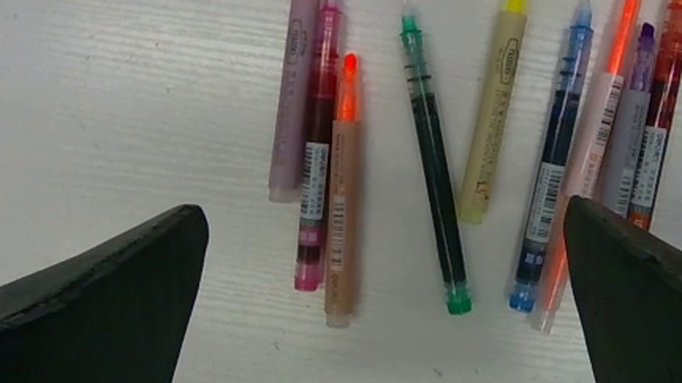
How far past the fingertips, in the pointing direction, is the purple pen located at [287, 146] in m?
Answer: ~0.071 metres.
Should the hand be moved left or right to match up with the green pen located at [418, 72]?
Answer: Right.
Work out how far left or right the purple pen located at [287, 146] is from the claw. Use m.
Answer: Left 0.040 metres.
